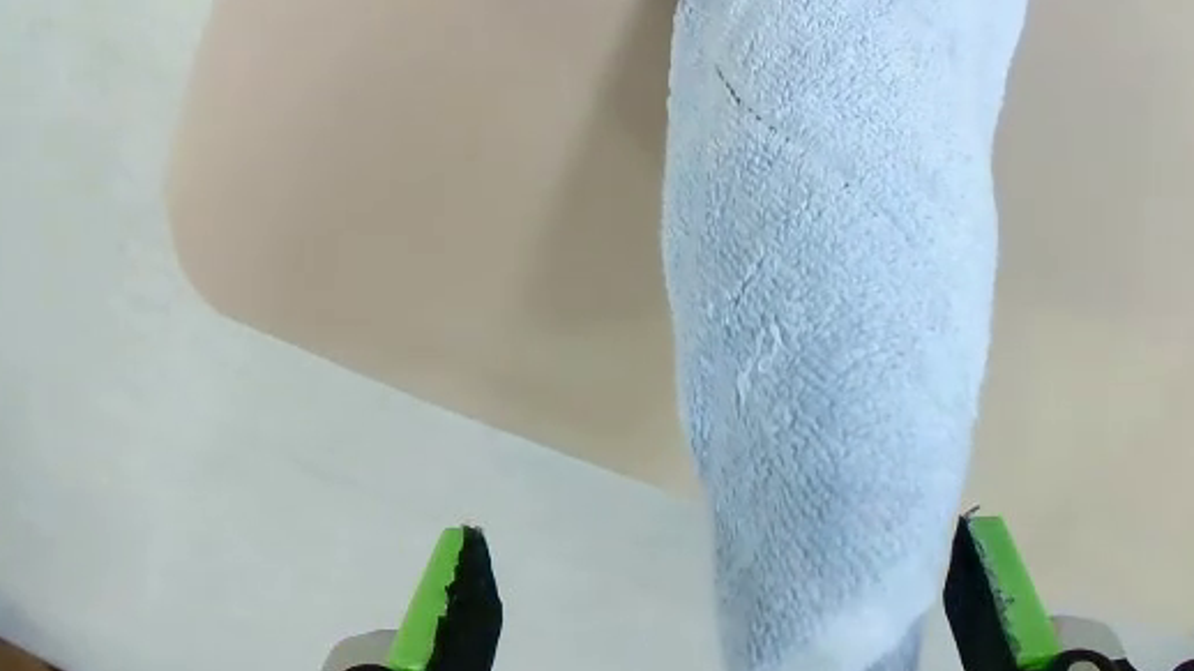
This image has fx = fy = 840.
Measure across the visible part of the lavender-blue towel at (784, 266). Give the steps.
True span: about 6.1 cm
Opposite edges: (664, 253), (992, 289)
Apparent span = sqrt((992 - 664)^2 + (289 - 253)^2) = 330 px
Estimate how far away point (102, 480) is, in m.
1.32
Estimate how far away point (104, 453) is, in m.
1.29
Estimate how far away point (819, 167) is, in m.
0.14
